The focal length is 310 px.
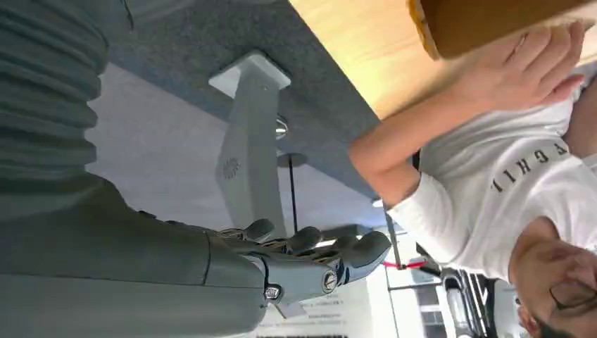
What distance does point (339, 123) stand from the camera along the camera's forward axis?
204.1 cm

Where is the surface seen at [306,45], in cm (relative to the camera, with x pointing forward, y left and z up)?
(136.3, -3.4, 56.3)

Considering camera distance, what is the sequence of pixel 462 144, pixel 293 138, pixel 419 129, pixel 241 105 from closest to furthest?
pixel 419 129 < pixel 462 144 < pixel 241 105 < pixel 293 138

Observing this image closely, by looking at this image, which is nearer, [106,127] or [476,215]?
[476,215]

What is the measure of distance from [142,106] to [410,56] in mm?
1586

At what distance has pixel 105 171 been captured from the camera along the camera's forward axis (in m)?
2.337

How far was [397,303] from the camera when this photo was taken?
5372 millimetres

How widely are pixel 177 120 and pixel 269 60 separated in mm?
741

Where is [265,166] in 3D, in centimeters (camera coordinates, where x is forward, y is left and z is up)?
(130.9, 14.3, 1.8)

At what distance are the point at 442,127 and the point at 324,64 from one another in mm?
1092

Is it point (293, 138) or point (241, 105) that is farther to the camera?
point (293, 138)

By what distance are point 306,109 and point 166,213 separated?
7.969 ft

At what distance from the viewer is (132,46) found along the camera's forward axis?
1252 millimetres

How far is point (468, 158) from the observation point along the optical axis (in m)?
0.690

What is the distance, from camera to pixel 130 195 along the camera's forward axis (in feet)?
9.375

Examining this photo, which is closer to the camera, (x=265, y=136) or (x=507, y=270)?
(x=507, y=270)

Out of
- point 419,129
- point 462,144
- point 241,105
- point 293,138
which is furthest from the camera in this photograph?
point 293,138

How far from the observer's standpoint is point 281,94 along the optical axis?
5.468 ft

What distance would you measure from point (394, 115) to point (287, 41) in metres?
0.947

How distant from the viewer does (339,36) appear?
1.172ft

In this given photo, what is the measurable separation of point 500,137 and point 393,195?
29.3 centimetres

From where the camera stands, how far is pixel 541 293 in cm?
54.9

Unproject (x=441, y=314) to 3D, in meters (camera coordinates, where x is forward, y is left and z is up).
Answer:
(4.961, -2.342, -2.359)
